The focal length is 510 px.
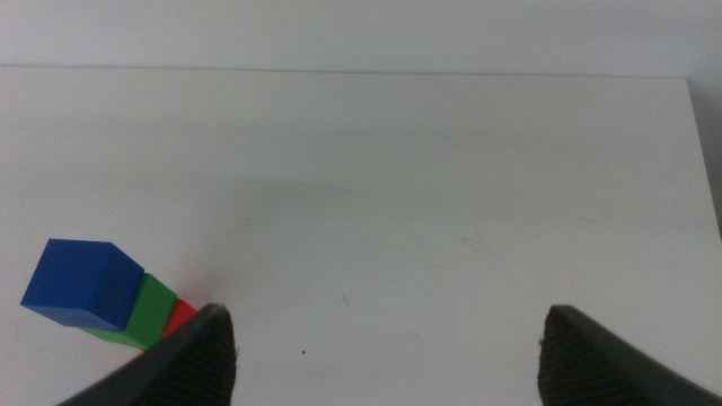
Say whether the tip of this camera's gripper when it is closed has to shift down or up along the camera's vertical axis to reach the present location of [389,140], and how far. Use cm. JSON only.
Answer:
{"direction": "up", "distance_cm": 10.5}

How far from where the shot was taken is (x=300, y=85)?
2.076 ft

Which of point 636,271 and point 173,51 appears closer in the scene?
point 636,271

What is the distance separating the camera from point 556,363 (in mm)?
108

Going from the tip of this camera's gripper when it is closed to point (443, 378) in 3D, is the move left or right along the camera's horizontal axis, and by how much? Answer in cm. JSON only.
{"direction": "right", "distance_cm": 6.9}

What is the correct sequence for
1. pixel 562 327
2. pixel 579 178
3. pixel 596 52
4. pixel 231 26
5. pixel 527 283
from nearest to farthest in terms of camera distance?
1. pixel 562 327
2. pixel 527 283
3. pixel 579 178
4. pixel 596 52
5. pixel 231 26

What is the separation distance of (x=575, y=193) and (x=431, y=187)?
140mm

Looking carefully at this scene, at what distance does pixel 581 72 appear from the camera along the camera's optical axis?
585mm

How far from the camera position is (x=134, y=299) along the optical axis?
0.399m

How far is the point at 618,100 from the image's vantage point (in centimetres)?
55.5

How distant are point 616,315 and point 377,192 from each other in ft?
0.810

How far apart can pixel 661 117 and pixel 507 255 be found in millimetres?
232

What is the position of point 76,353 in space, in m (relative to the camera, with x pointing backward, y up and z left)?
(-0.484, -0.140, 0.262)

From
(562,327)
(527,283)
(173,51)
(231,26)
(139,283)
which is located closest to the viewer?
(562,327)

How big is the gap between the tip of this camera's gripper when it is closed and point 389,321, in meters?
0.351

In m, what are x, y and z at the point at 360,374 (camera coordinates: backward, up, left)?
(-0.440, -0.146, -0.006)

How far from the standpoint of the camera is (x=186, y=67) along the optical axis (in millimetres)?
669

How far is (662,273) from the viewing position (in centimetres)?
44.8

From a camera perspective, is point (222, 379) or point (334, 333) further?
point (334, 333)

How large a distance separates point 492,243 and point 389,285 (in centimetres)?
10.7

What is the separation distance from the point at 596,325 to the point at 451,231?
15.73 inches

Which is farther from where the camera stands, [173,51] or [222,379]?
[173,51]

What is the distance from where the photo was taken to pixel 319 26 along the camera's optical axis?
579 mm

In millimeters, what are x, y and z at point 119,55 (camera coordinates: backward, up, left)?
(-672, 197, 307)

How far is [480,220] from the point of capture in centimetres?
50.3

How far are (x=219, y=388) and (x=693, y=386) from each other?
89 mm

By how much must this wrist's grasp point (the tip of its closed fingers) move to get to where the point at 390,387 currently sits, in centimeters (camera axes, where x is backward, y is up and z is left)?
(-31.2, -12.1, -2.4)
